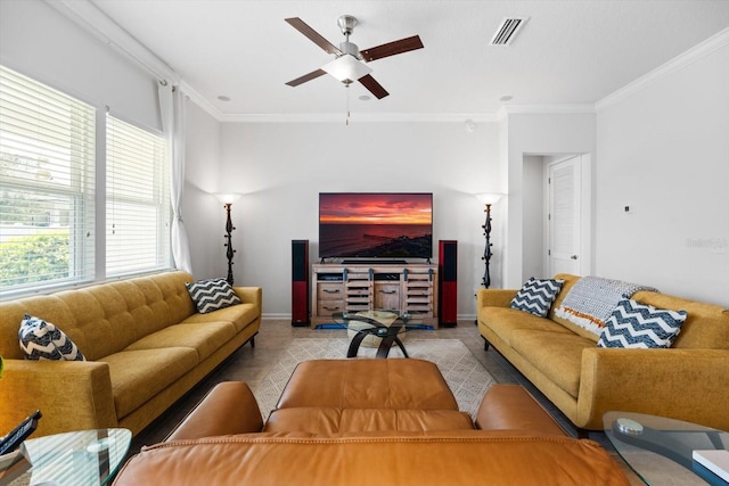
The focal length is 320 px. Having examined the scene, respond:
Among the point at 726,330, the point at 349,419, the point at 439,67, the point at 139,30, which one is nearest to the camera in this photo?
the point at 349,419

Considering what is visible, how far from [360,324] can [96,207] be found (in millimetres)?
2466

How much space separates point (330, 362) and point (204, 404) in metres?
0.89

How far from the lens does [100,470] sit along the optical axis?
1036 mm

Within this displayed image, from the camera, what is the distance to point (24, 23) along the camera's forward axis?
2.09 m

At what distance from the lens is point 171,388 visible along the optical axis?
2.05 m

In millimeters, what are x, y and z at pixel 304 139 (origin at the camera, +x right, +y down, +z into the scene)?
(-863, -1496, 4672)

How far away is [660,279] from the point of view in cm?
326

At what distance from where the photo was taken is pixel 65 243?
2408 mm

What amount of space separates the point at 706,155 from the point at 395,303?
3.35 metres

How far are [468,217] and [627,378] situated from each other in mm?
3150

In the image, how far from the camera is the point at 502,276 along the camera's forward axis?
4.48 m

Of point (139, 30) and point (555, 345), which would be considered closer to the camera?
point (555, 345)

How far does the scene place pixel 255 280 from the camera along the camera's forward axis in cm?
471

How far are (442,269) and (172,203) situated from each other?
132 inches

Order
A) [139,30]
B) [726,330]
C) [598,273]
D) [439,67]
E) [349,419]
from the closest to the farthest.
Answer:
[349,419] < [726,330] < [139,30] < [439,67] < [598,273]

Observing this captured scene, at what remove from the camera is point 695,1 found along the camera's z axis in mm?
2305

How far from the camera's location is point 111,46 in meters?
2.71

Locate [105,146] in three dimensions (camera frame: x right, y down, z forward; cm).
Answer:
(-218, -81, 272)

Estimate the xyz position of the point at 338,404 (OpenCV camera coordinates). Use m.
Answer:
(-0.12, 0.77, 1.55)

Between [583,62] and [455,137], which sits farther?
[455,137]

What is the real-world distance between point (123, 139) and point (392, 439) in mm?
3555

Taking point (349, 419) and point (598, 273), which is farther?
point (598, 273)
